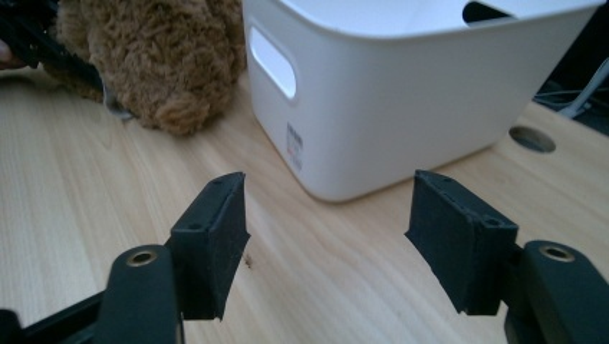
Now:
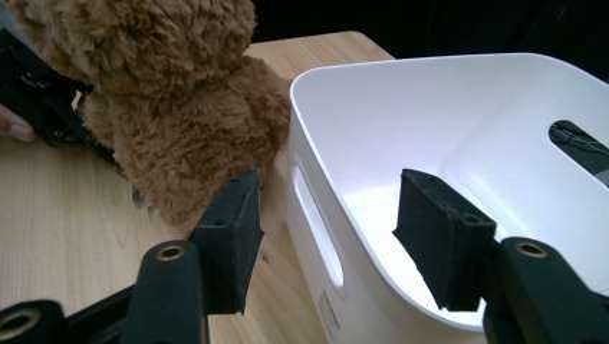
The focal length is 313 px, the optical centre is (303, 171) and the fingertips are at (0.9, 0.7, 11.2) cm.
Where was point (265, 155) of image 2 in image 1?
[226, 53]
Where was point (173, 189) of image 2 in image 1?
[147, 76]
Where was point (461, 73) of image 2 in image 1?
out of view
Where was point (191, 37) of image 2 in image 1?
out of view
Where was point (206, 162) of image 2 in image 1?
[173, 47]
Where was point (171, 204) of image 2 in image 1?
[147, 94]
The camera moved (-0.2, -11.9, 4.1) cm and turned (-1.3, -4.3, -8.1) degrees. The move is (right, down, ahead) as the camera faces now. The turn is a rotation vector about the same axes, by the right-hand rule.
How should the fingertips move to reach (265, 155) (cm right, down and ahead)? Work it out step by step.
Same point in image 1: (226, 53)
Lens distortion: small
Corrected for the turn = (226, 53) rotated by (1.3, 4.3, 8.1) degrees = (268, 38)
Disparity in y = 38 - 155 = -117 px
Pixels from centre = 38 - 171 = -133 px
Depth = (focal length * move down - pixels from centre * move ahead) / disparity = (313 * (-11.9) - (-133) * 4.1) / (-117) = (-3724.7 - (-545.3)) / (-117) = -3179.4 / (-117) = 27.2 cm
Right of the camera = (x - centre x) * depth / focal length = (265 - 303) * 27.2 / 313 = -3.3 cm
Down from the camera = (y - centre y) * depth / focal length = (155 - 171) * 27.2 / 313 = -1.4 cm
From the fingertips = (right, down, depth) - fingertips = (-3.3, -1.4, 27.2) - (0.9, 0.7, 11.2) = (-4.2, -2.1, 16.0) cm
Would closing now pinch that exact spot? no
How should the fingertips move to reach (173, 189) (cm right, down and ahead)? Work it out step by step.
Same point in image 1: (147, 76)
Lens distortion: small
Corrected for the turn = (147, 76) rotated by (1.3, 4.3, 8.1) degrees = (189, 52)
Disparity in y = 52 - 189 = -137 px
Pixels from centre = 52 - 171 = -119 px
Depth = (focal length * move down - pixels from centre * move ahead) / disparity = (313 * (-11.9) - (-119) * 4.1) / (-137) = (-3724.7 - (-487.9)) / (-137) = -3236.8 / (-137) = 23.6 cm
Right of the camera = (x - centre x) * depth / focal length = (173 - 303) * 23.6 / 313 = -9.8 cm
Down from the camera = (y - centre y) * depth / focal length = (189 - 171) * 23.6 / 313 = 1.4 cm
From the fingertips = (right, down, depth) - fingertips = (-9.8, 1.4, 23.6) - (0.9, 0.7, 11.2) = (-10.7, 0.7, 12.4) cm
Would closing now pinch that exact spot? no
